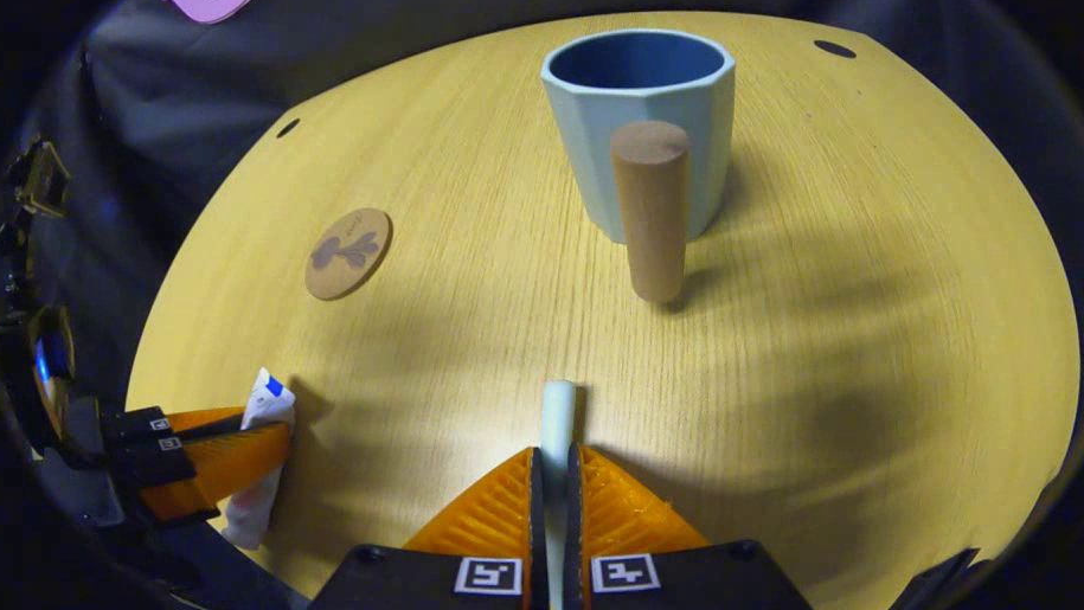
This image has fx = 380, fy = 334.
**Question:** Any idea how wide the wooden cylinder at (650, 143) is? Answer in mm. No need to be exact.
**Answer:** 20 mm

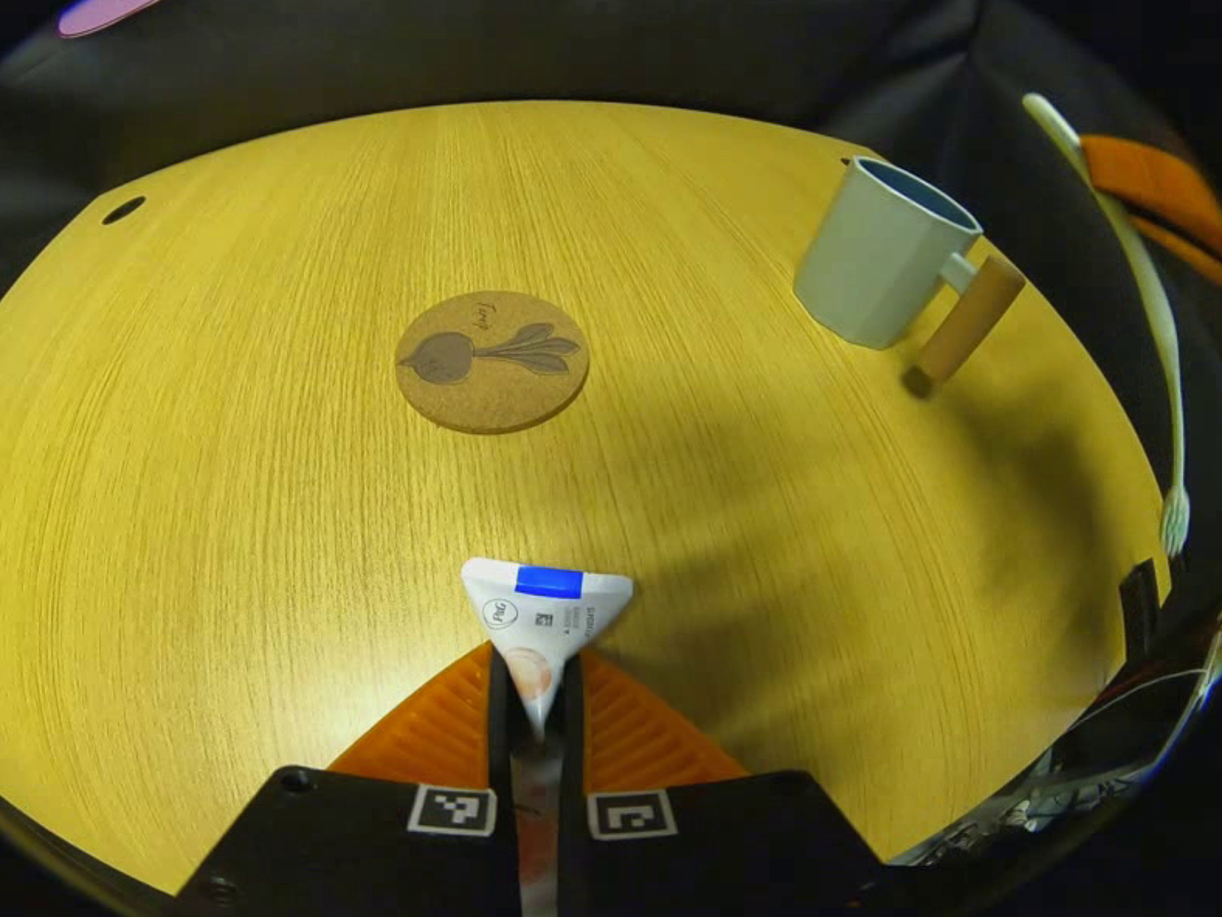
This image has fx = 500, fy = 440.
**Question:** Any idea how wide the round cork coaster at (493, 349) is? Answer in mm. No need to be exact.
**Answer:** 83 mm

